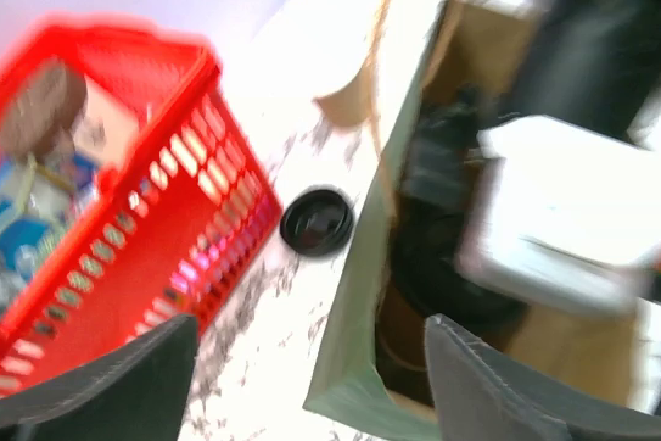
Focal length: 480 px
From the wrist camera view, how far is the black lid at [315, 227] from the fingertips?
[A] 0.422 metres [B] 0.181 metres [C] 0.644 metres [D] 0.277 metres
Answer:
[A]
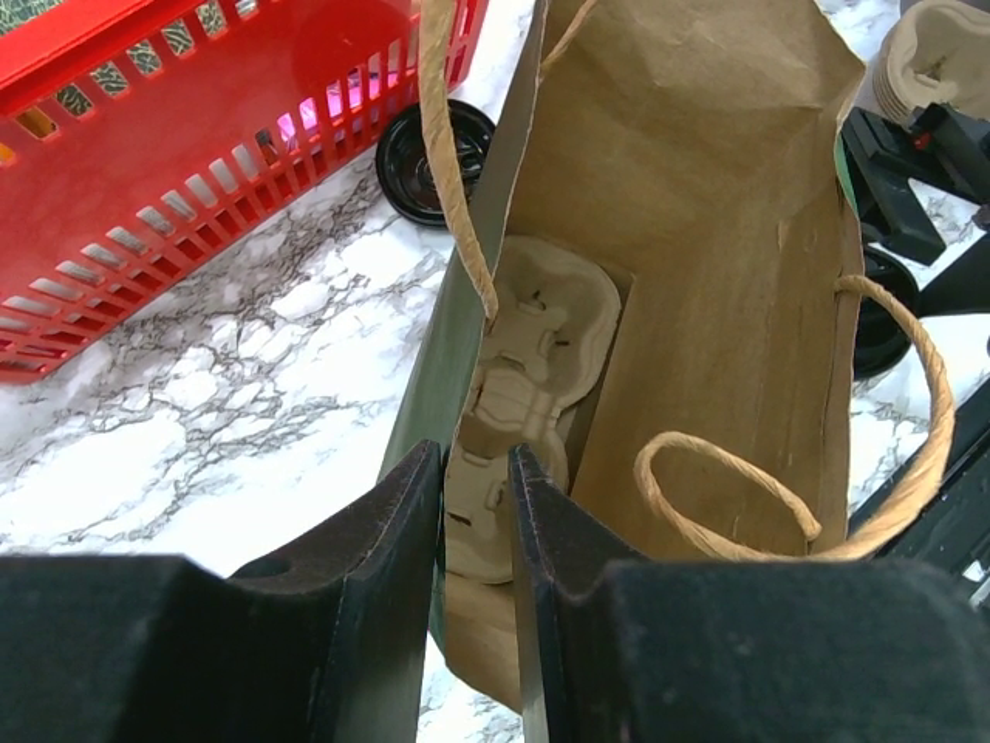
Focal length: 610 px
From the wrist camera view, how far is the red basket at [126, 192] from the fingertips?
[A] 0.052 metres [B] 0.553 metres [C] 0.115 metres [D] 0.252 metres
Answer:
[D]
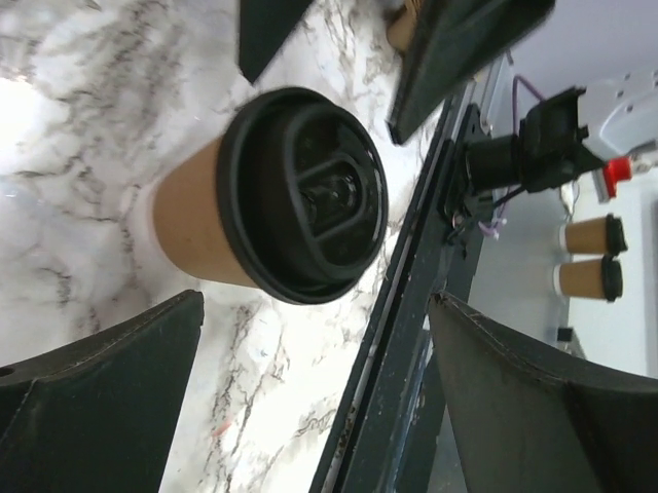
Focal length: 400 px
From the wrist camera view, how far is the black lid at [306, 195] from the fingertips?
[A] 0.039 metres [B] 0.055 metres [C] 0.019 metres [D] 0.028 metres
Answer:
[A]
